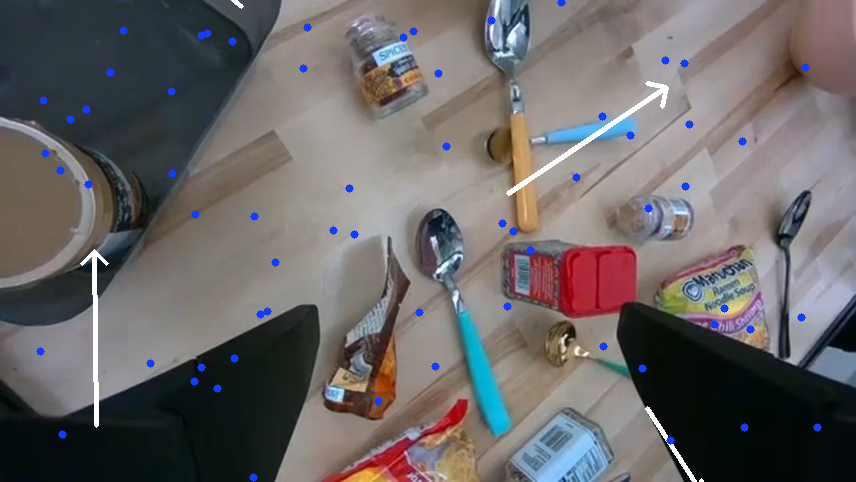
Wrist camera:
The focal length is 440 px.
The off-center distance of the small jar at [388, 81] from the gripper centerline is 1.5 in left.
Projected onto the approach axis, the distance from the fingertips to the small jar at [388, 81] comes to 7.7 in.
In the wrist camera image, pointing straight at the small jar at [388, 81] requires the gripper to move up.
